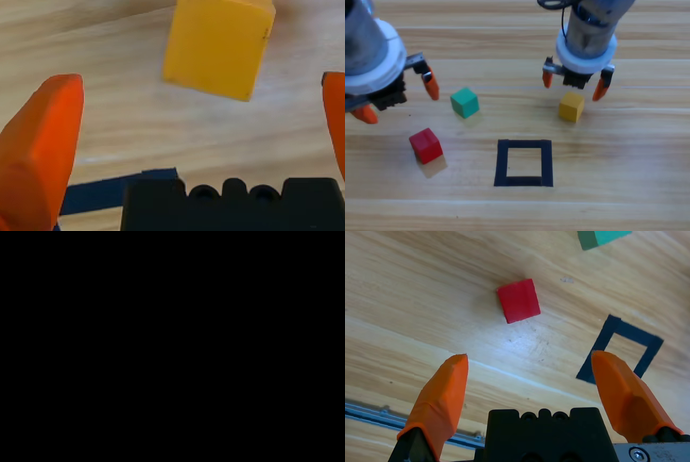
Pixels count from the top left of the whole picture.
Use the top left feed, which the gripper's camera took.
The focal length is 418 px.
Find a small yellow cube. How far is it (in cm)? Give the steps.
Pixel: (218, 39)
Opposite edges: (171, 27), (265, 49)
Size in pixels = √((265 - 171)² + (49 - 27)²) = 97 px
Real size ≈ 3.8 cm
Depth = focal length × real size / size in pixels = 418 × 3.8 / 97 = 16.4 cm
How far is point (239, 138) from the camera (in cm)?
22.2
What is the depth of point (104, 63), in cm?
21.6
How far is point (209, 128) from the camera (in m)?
0.222
